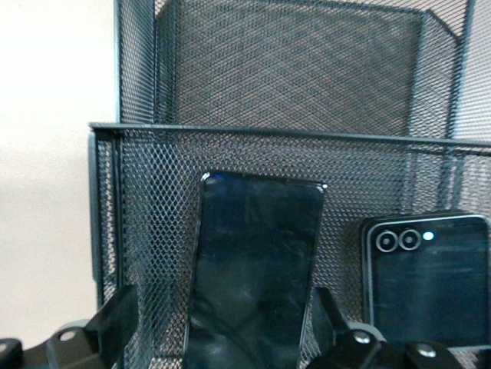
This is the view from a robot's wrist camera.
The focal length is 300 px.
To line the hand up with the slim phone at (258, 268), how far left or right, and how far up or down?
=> Approximately 0.7 inches to the right and 0.4 inches up.
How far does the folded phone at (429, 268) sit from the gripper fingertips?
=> Roughly 4.6 inches.
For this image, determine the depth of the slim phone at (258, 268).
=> About 6.9 inches.
